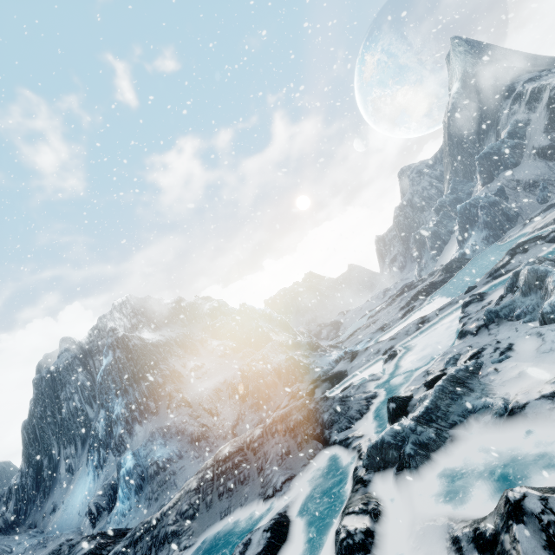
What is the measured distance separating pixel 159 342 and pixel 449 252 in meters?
45.5

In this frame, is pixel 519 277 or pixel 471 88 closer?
pixel 519 277

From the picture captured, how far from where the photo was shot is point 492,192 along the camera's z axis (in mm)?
35875

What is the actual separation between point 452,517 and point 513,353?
16.2 ft

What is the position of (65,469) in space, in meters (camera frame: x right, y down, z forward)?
(-25.09, 22.73, 32.84)

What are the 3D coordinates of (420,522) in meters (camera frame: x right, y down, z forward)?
(2.37, 4.08, 4.62)

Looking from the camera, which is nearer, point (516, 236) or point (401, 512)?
point (401, 512)

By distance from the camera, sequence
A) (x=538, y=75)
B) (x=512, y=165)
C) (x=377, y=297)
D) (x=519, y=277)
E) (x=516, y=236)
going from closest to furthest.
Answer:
(x=519, y=277), (x=516, y=236), (x=512, y=165), (x=538, y=75), (x=377, y=297)

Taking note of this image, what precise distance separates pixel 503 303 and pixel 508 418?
5.65m

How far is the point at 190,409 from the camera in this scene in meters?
26.3

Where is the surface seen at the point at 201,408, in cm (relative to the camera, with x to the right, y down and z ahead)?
(-721, 1240, 2638)

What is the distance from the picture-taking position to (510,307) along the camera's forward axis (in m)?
9.23

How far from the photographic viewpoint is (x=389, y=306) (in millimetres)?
39188

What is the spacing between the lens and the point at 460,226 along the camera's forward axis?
36.9 metres

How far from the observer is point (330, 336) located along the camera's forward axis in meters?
72.9

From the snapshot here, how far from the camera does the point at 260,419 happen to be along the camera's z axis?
2272 centimetres

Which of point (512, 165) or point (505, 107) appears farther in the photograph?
point (505, 107)

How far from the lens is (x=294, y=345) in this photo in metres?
29.4

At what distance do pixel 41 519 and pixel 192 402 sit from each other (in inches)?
855

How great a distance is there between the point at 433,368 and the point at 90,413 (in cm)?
4344

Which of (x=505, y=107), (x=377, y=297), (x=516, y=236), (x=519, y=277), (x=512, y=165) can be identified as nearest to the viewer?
(x=519, y=277)

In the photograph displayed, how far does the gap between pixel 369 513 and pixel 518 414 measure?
3339mm

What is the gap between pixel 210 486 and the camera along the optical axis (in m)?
11.8
